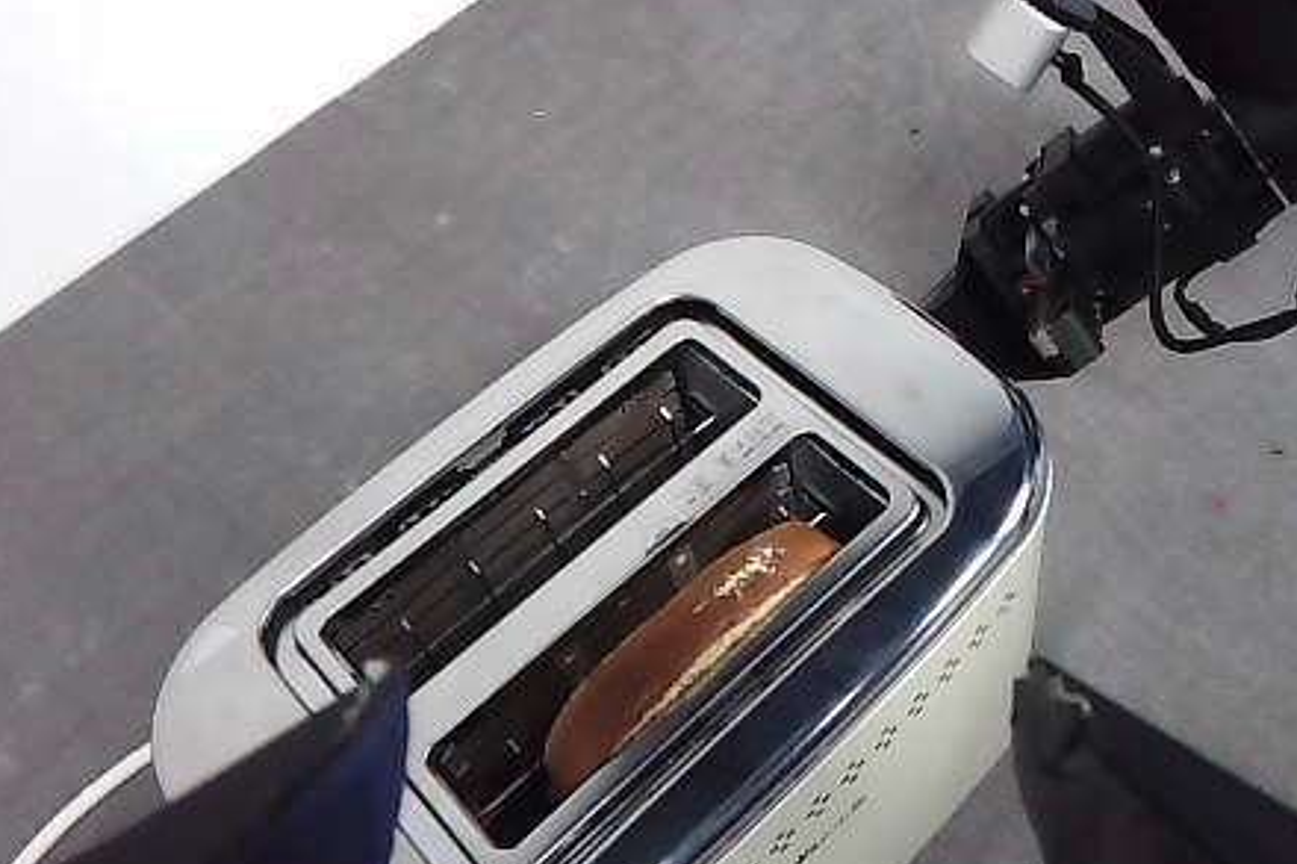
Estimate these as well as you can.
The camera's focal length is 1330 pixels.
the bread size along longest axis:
9.8 cm.
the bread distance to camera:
36.2 cm.
